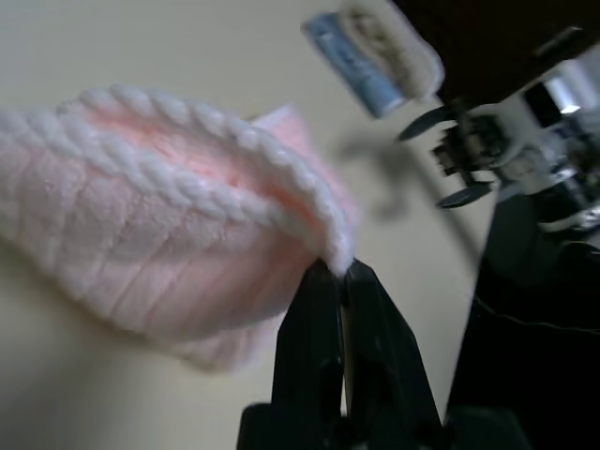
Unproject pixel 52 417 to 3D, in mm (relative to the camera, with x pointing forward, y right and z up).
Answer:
(171, -115, -87)

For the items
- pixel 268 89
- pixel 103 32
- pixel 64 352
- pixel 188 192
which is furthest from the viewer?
pixel 268 89

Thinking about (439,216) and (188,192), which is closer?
(188,192)

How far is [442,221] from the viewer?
0.553 metres

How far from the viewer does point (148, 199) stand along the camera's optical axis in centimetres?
11.9

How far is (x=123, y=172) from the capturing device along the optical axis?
0.116 m

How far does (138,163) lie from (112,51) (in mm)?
235

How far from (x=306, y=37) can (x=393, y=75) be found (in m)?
0.141

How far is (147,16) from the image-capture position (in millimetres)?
338

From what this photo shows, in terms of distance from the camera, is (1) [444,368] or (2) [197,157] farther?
(1) [444,368]

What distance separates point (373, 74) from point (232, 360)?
0.425 m

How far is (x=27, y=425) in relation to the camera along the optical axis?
165 millimetres

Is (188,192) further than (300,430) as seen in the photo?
Yes

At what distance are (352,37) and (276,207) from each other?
1.458ft

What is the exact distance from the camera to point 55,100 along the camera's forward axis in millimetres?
242

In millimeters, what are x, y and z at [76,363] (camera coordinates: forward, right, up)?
(186, -112, -68)

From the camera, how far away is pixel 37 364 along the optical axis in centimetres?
17.6

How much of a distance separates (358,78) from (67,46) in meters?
0.350

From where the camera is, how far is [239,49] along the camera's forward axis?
41.1 cm

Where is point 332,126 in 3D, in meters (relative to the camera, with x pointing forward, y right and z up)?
(0.470, 0.041, 0.130)

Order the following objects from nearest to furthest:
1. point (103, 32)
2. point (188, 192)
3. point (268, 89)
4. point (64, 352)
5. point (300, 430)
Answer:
1. point (300, 430)
2. point (188, 192)
3. point (64, 352)
4. point (103, 32)
5. point (268, 89)

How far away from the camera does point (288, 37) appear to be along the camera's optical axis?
50.4cm

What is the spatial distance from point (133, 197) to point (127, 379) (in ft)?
0.413
